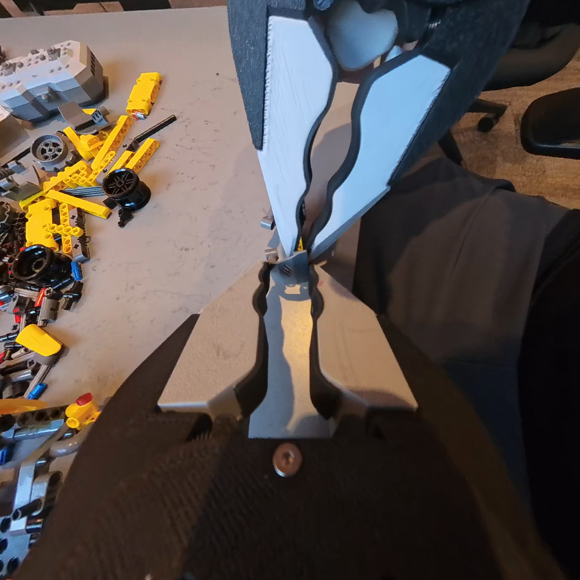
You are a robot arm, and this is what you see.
Comparing how far the black wheel at 125,188 and the large grey block at 50,85 are from the camera, the nearer is the black wheel.
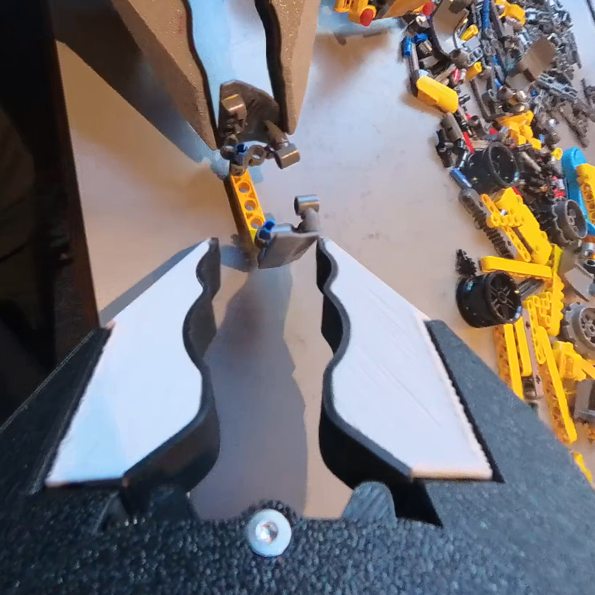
Comparing how far the point at 380,305 and the point at 55,324 are from the camera, the nearer is the point at 380,305.
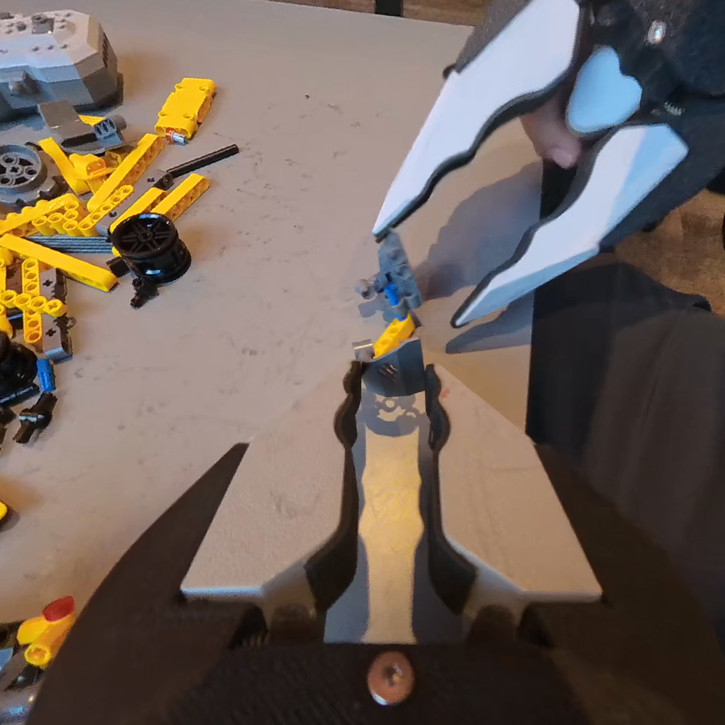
Comparing how far the grey block at 18,63 and the point at 314,557 are from the camera, the nearer is the point at 314,557.
